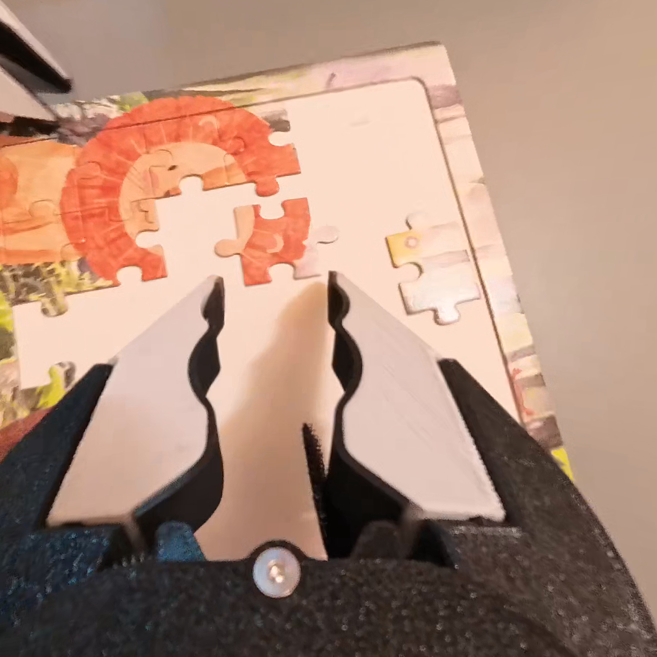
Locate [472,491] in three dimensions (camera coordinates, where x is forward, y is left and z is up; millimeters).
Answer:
(69, -23, -27)

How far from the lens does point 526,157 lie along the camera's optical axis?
0.183 m

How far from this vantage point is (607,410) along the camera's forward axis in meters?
0.172

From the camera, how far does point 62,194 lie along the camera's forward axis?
15.1 centimetres

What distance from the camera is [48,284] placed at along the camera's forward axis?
146 millimetres

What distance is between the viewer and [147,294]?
152 mm

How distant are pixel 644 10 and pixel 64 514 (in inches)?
11.57

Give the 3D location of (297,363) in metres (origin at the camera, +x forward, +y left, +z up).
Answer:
(0.157, 0.014, -0.014)

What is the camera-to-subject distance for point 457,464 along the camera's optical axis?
7.3 centimetres

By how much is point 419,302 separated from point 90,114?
16.1cm

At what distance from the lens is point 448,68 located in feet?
0.602

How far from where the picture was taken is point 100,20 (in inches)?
6.43

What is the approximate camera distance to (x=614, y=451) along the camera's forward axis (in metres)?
0.170

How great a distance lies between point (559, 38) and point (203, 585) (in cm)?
25.0

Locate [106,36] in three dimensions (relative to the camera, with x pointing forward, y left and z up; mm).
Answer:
(163, 101, 131)
